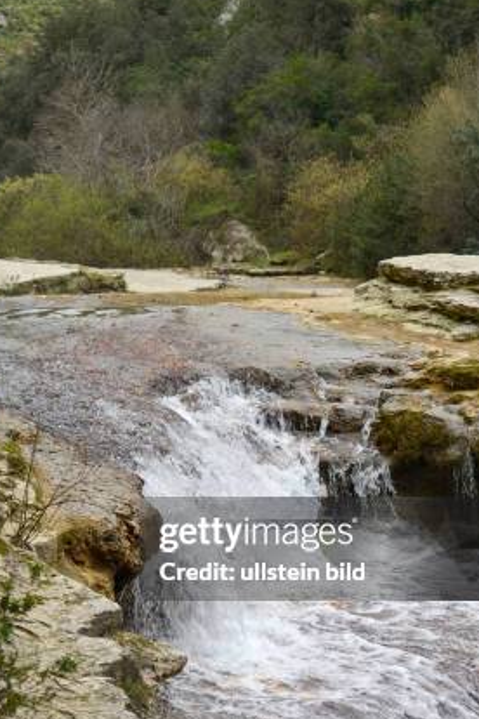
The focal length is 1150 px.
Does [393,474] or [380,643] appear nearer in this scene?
[380,643]

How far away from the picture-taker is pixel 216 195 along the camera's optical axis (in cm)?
2577

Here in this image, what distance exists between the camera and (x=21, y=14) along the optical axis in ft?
174

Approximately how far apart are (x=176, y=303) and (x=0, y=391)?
459 cm

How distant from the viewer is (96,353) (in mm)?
10021

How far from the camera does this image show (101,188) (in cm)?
2546

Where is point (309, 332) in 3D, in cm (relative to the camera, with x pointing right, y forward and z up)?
(68, 1111, 26)

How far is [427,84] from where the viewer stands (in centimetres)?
2411

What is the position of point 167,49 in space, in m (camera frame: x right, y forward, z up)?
(-2.33, 37.29, 10.01)

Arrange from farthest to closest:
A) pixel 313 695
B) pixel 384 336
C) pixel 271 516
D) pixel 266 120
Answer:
pixel 266 120 > pixel 384 336 > pixel 271 516 > pixel 313 695

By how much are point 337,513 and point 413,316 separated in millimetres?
3529

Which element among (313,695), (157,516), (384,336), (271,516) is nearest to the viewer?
(313,695)

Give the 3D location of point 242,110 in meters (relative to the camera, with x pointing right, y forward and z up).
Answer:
(0.06, 28.20, 6.08)

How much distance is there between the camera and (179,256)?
23.0 m

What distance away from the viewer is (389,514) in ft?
29.4

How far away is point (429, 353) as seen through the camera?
996 centimetres

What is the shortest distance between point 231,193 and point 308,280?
804 centimetres

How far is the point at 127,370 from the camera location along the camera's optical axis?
9478mm

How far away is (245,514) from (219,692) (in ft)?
8.71

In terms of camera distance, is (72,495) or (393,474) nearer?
(72,495)

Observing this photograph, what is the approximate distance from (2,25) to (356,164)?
34416mm

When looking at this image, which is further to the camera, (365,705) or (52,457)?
(52,457)

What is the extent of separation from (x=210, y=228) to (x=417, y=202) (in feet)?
26.4
